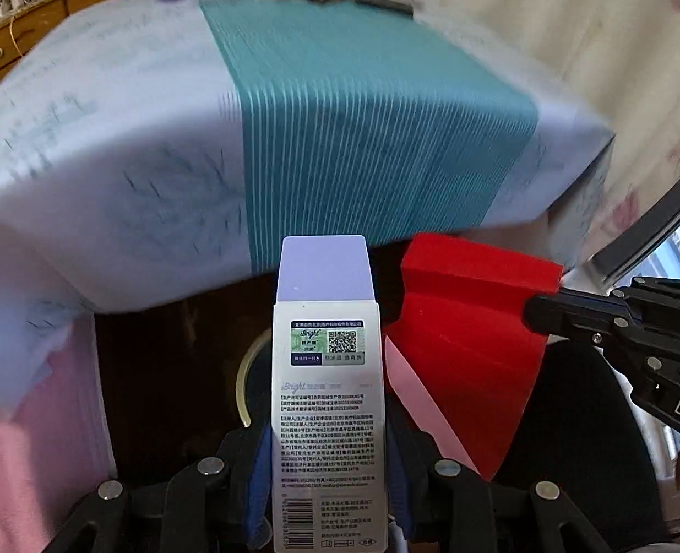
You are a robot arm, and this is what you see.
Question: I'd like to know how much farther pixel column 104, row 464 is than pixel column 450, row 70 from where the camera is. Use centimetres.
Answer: 8.6cm

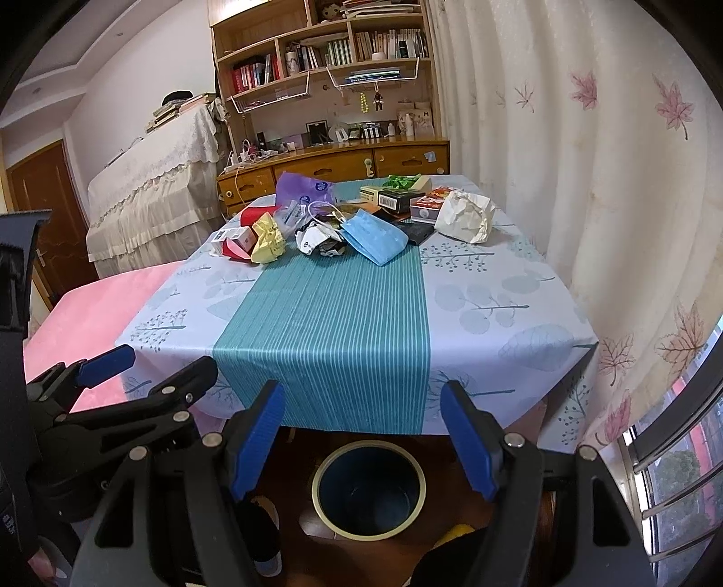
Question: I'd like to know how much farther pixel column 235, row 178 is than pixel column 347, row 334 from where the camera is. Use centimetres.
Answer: 91.6cm

